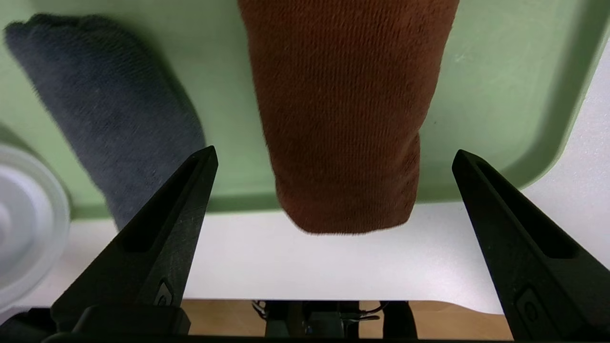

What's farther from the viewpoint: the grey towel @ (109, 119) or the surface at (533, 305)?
The farther one is the grey towel @ (109, 119).
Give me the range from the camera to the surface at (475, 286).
The camera is 24.9 centimeters from the surface at (475, 286).
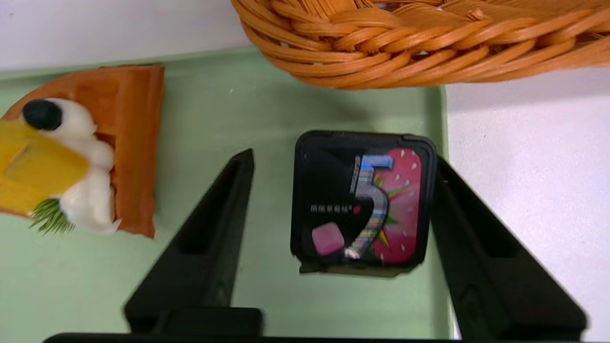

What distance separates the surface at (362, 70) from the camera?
Close to 8.5 centimeters.
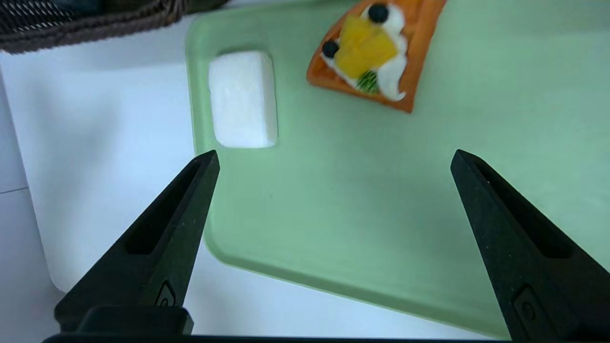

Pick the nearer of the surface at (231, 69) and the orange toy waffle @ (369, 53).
Looks like the orange toy waffle @ (369, 53).
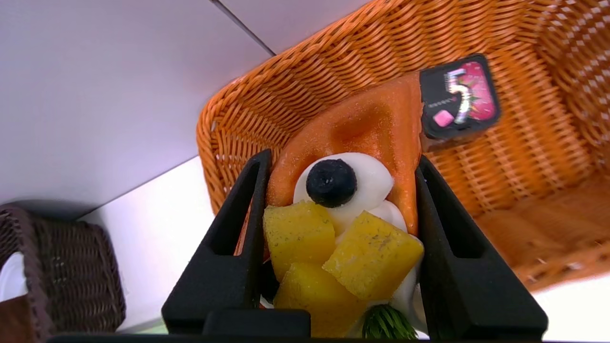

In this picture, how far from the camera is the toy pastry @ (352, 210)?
That's 9.9 centimeters.
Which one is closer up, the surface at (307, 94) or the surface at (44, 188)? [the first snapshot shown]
That would be the surface at (307, 94).
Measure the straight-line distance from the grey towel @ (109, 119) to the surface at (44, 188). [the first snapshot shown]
It comes to 13.1 centimeters.
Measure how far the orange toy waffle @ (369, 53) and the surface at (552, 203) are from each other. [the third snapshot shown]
~17.2 centimeters
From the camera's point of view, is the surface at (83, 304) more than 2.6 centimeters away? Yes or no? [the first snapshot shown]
Yes
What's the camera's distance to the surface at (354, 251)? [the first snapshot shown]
Its depth is about 24.2 centimeters.
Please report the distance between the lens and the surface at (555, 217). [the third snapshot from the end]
Somewhere near 18.0 centimeters.
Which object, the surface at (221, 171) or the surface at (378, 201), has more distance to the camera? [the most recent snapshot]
It's the surface at (221, 171).
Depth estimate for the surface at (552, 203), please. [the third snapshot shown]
The camera is 22.4 centimeters from the surface at (552, 203).
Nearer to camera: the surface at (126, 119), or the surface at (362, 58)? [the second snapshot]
The surface at (362, 58) is closest.
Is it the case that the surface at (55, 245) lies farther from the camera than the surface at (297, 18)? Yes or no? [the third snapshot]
Yes
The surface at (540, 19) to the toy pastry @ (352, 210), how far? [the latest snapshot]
roughly 23.0 centimeters
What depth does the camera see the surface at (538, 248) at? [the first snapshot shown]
I'd say 8.0 centimeters.
